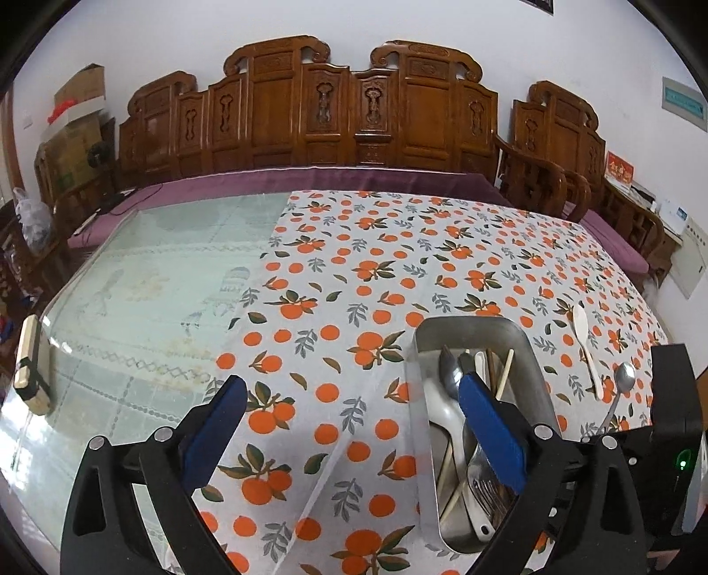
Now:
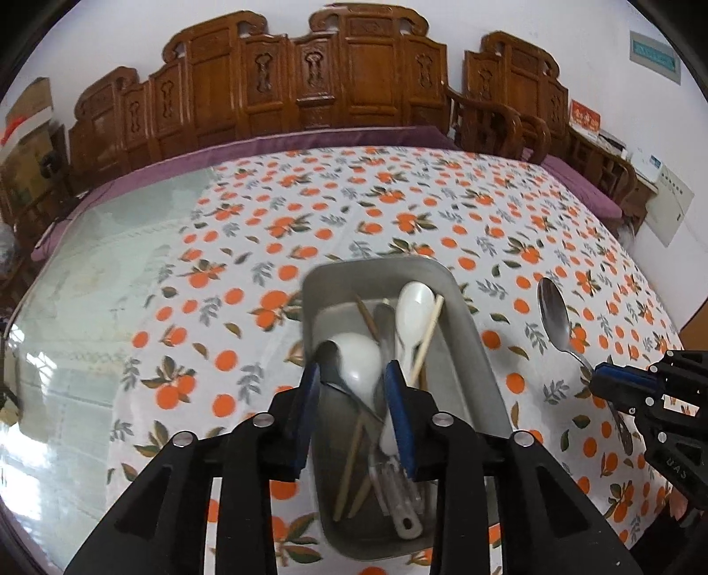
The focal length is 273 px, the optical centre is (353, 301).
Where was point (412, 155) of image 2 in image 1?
[472, 209]
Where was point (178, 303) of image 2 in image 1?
[268, 331]
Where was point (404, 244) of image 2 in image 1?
[477, 301]
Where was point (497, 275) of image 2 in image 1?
[548, 333]
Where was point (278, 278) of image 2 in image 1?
[372, 320]
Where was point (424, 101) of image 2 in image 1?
[474, 149]
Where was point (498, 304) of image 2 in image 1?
[549, 358]
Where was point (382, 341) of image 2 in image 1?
hidden
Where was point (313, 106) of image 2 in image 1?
[370, 142]
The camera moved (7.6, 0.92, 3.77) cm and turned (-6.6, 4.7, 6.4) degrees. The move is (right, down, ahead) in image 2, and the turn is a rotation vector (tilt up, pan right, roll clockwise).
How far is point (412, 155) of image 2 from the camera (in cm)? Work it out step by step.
Match in image 1: (472, 209)
Lens distortion: too large to triangulate
Estimated depth ≈ 51.6 cm
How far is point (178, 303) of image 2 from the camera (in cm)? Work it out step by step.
Match in image 1: (268, 331)
Lens distortion: too large to triangulate
Estimated depth ≈ 25.9 cm
